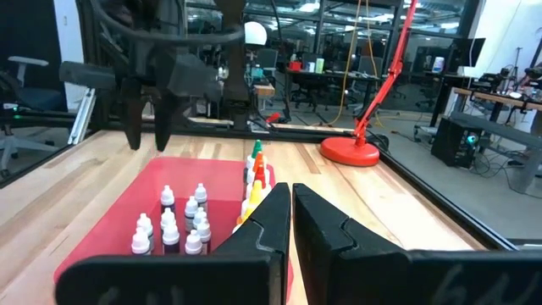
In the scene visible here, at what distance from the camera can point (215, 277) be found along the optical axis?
0.111ft

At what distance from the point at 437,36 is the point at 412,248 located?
4461mm

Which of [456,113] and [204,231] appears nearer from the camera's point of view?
[204,231]

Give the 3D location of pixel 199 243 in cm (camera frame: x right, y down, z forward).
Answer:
(-7.8, 9.9, 30.1)

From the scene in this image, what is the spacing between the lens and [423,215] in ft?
1.548

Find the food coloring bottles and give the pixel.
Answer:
(257,169)

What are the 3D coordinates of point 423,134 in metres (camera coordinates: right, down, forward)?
(2.161, -0.269, 3.879)

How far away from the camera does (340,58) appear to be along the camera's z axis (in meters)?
3.899

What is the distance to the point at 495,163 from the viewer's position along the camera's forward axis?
3.258 metres

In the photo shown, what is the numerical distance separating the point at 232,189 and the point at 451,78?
4.111m

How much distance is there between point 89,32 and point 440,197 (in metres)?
0.841

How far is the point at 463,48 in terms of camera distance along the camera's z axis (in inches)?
131.51

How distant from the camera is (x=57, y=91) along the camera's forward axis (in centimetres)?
306.2

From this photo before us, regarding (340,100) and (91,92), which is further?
(340,100)

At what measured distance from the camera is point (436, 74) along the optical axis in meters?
3.846

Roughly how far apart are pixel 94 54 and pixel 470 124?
354.2 cm

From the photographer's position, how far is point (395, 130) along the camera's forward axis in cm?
417.8

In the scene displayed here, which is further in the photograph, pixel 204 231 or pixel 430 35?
pixel 430 35
